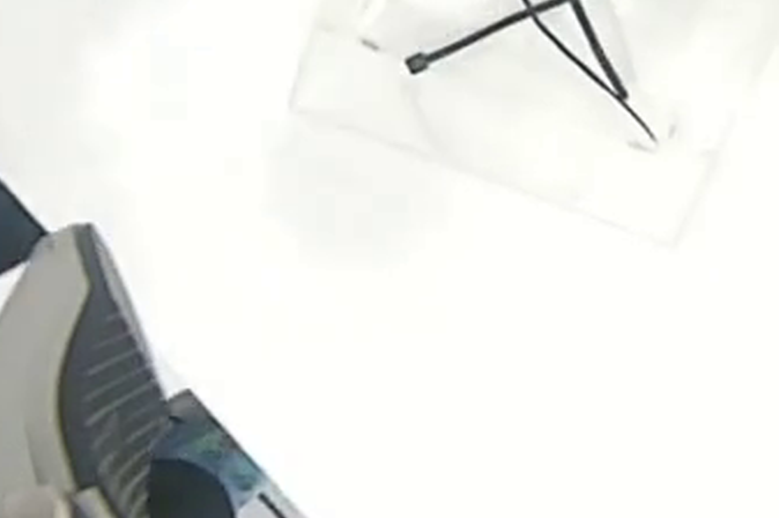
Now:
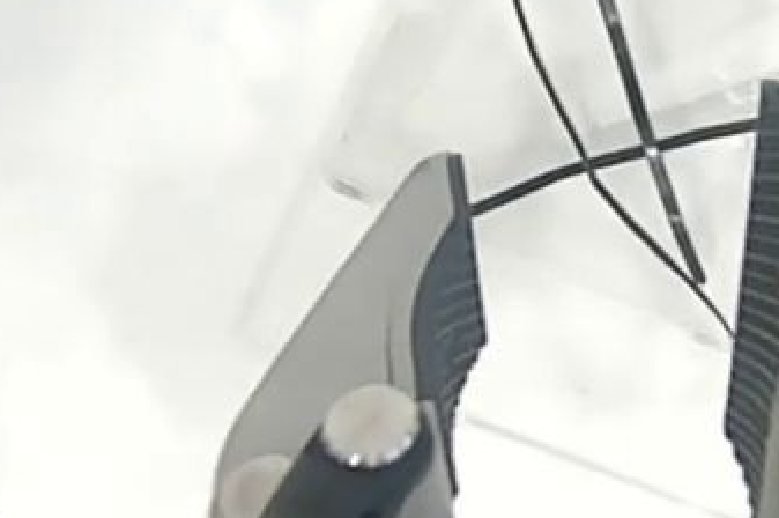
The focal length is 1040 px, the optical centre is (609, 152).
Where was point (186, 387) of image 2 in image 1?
[263, 214]
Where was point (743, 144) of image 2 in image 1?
out of view
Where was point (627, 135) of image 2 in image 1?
out of view
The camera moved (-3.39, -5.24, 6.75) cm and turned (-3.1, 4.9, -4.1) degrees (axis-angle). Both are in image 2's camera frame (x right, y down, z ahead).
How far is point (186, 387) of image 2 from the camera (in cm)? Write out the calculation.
Match in image 1: (263, 214)
Lens distortion: small
Without the rotation = (263, 214) rotated by (3.1, -4.9, 4.1) degrees = (160, 130)
Disparity in y = 130 - 387 = -257 px
Pixels from centre = 130 - 152 = -22 px
Depth = (focal length · move down - pixels from centre · move ahead) / disparity = (1040 · (-5.24) - (-22) · 6.75) / (-257) = (-5449.6 - (-148.5)) / (-257) = -5301.1 / (-257) = 20.6 cm
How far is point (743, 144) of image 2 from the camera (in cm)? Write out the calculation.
Match in image 1: out of view, so can't triangulate
Estimated depth ≈ 18.2 cm
